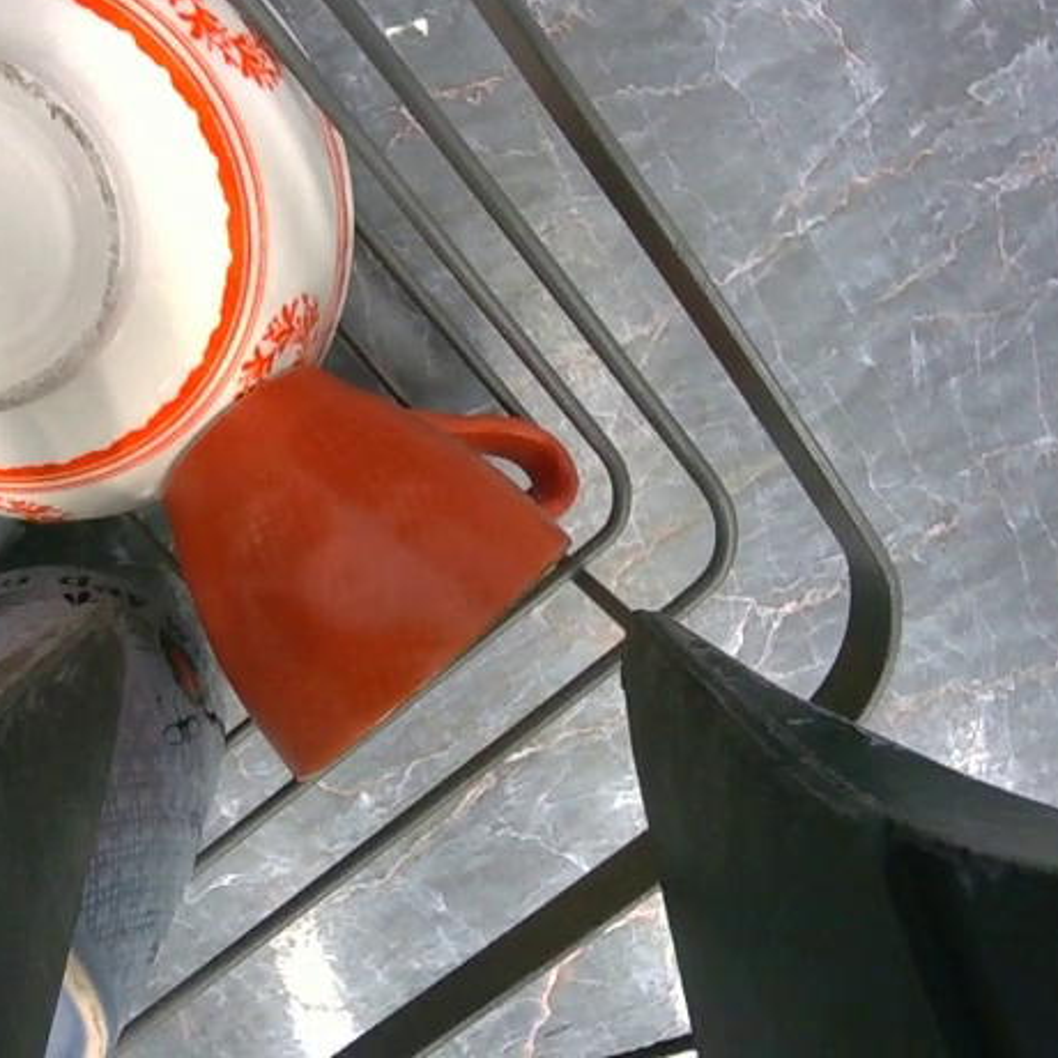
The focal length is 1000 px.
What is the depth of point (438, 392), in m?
0.230
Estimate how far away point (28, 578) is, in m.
0.203
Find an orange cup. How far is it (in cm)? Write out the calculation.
Pixel: (364, 541)
Endpoints: (250, 394), (463, 651)
Size in pixels = sqrt((463 - 250)^2 + (651 - 394)^2) = 334 px
Actual size: about 5.3 cm
Depth = focal length * actual size / size in pixels = 1000 * 5.3 / 334 = 15.9 cm
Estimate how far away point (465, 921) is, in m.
0.276
